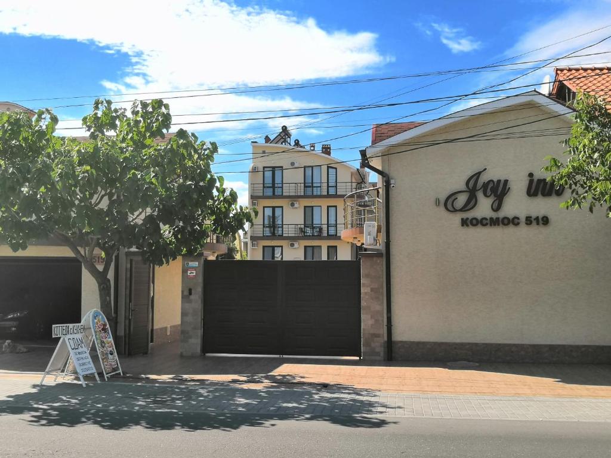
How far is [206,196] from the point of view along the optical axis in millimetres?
11469

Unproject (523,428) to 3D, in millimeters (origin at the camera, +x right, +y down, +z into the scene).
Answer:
(2823, 2583, 7133)

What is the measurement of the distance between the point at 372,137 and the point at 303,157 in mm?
27671

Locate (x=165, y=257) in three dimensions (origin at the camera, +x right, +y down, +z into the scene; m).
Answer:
(-3.03, 0.61, 11.93)

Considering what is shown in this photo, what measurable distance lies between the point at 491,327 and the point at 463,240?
2.06m

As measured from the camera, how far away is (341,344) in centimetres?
1306

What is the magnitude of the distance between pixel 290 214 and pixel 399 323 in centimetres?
2860

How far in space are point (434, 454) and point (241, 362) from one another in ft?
24.0

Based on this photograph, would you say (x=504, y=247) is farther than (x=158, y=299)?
No

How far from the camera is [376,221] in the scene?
14102mm

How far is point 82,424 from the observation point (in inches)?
281

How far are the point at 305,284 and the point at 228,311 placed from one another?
6.74 feet

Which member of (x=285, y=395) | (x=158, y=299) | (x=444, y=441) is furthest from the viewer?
(x=158, y=299)

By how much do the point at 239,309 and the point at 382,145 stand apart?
5254 millimetres

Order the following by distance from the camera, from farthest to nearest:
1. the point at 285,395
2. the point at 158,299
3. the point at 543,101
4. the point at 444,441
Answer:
the point at 158,299 > the point at 543,101 > the point at 285,395 > the point at 444,441

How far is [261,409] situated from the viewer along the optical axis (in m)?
8.21

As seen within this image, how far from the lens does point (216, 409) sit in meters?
8.20

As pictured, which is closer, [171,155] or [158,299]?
[171,155]

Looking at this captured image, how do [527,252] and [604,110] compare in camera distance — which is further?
[527,252]

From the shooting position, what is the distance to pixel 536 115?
41.2ft

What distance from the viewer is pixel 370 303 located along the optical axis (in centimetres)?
1282

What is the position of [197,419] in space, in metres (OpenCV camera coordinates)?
(-1.49, 2.62, 7.57)

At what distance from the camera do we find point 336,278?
13297mm
